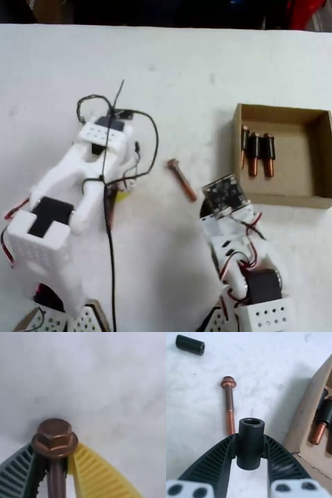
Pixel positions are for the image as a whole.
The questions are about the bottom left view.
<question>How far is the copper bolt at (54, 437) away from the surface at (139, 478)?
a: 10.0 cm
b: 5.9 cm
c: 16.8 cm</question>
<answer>b</answer>
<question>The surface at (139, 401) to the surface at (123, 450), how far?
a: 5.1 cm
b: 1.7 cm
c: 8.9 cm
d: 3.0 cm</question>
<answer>d</answer>
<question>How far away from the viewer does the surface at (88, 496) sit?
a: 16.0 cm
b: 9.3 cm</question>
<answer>b</answer>
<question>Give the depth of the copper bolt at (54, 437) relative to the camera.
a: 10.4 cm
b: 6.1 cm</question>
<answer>a</answer>
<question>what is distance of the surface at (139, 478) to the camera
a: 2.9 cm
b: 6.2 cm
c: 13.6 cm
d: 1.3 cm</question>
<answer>c</answer>
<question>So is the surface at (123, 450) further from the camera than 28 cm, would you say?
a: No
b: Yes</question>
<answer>a</answer>
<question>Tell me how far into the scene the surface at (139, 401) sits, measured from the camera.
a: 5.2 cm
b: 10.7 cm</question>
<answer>b</answer>
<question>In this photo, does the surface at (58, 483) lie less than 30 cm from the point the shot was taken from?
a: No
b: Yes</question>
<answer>b</answer>
